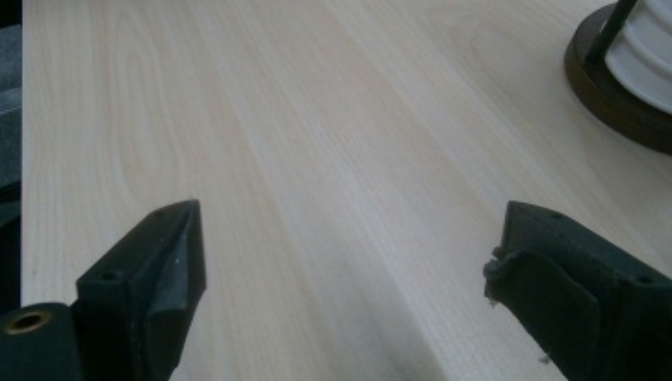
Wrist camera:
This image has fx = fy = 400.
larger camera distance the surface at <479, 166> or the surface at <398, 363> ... The surface at <479, 166>.
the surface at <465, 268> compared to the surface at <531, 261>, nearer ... The surface at <531, 261>.
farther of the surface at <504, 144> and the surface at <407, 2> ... The surface at <407, 2>.
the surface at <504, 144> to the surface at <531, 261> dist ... 11.7 cm.
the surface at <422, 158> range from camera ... 18.8 cm.
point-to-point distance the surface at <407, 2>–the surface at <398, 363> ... 21.6 cm.
